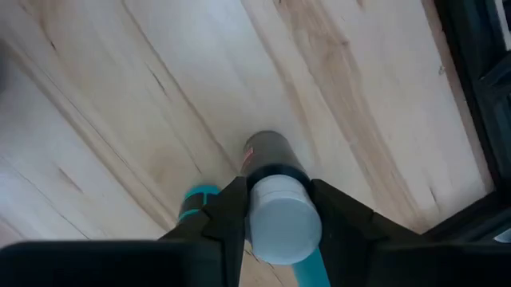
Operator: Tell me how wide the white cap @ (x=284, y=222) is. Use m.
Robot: around 0.024m
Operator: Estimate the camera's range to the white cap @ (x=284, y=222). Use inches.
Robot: around 3.4in
